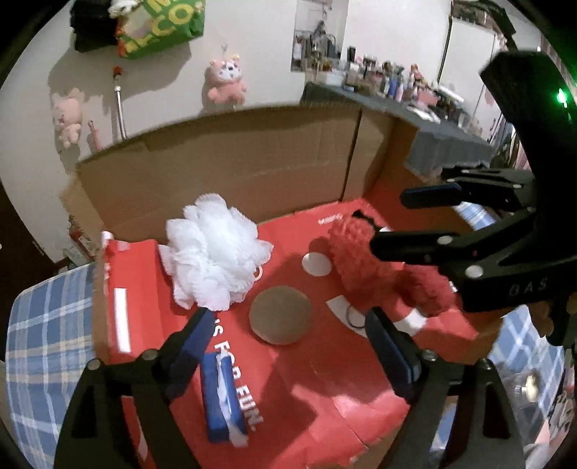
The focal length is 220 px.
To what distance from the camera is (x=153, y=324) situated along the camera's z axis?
0.149 meters

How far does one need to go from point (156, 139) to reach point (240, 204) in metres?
0.112

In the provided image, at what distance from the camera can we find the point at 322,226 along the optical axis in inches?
10.50

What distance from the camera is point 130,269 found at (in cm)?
16.7

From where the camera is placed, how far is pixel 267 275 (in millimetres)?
217

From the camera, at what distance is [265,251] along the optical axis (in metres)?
0.190

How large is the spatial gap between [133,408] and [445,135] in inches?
43.62

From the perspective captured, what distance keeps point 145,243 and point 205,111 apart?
37.51 inches

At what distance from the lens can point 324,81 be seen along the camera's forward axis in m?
0.869

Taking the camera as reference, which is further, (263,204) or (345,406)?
(263,204)

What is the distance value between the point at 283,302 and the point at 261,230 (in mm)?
97

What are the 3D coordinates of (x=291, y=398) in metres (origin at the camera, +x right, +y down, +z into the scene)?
(0.002, 0.116, 0.146)

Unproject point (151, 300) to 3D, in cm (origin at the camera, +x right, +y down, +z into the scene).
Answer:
(-11.9, 4.3, 16.1)

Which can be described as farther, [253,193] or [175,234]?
[253,193]

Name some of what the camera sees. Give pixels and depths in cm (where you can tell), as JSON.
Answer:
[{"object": "blue packet", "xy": [220, 393], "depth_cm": 13.1}, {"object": "round tan sponge", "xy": [280, 315], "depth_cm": 18.4}, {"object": "white mesh pouf", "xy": [215, 253]}, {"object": "cardboard box", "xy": [252, 162], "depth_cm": 19.4}, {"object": "blue plaid cloth", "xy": [43, 325]}]

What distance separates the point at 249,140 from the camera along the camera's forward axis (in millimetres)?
175

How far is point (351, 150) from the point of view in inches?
9.21

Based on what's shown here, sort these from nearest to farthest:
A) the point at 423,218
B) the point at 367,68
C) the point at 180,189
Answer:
the point at 180,189, the point at 423,218, the point at 367,68
